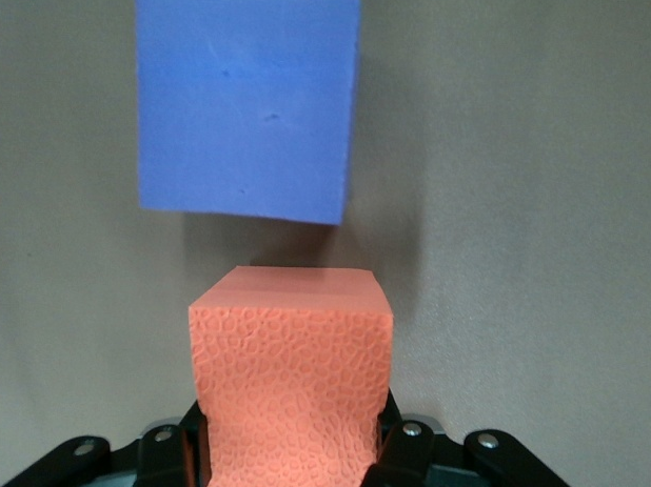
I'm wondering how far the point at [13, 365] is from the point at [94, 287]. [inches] around 2.5 in
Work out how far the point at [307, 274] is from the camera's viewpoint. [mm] around 164 mm
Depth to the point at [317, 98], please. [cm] around 10.8 cm
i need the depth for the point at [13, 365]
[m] around 0.201 m
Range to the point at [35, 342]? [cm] around 19.8 cm
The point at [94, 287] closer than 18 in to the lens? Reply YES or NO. YES
